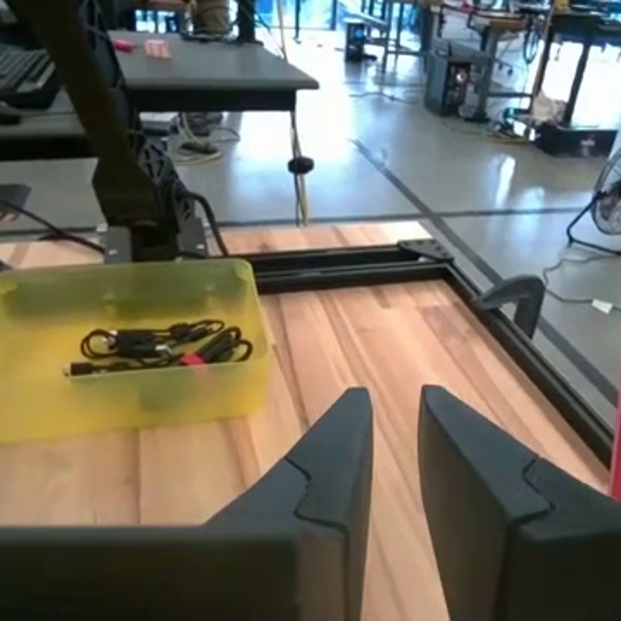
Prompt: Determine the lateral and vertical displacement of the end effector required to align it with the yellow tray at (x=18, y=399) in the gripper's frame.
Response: left by 26.5 cm, then down by 15.8 cm

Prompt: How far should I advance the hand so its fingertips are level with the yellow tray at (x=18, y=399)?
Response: 28.4 cm

